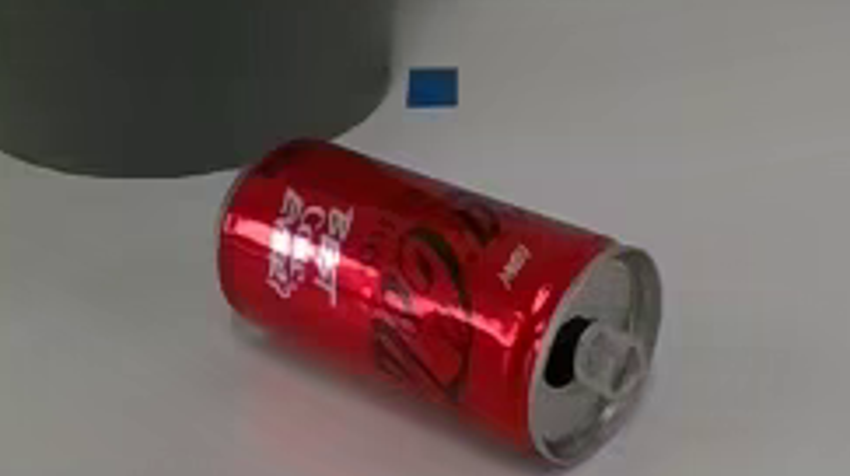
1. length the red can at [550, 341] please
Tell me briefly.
The longest measurement of the red can at [550, 341] is around 11.3 centimeters.
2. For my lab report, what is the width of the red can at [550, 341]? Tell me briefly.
From the image, the width of the red can at [550, 341] is estimated at 4.8 centimeters.
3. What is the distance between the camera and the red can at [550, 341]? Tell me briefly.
The red can at [550, 341] sits 29.8 centimeters from the camera.
